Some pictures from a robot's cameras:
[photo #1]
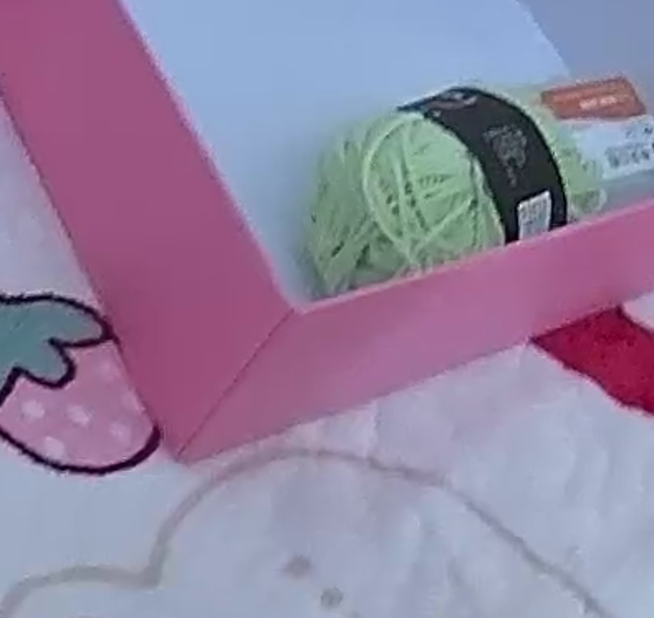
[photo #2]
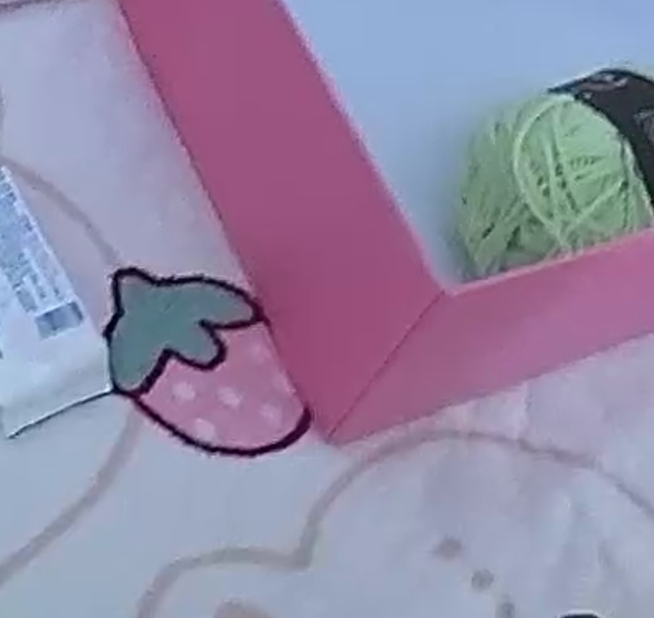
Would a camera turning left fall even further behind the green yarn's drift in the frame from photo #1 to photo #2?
yes
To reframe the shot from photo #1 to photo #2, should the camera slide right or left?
left
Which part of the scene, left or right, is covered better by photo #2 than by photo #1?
left
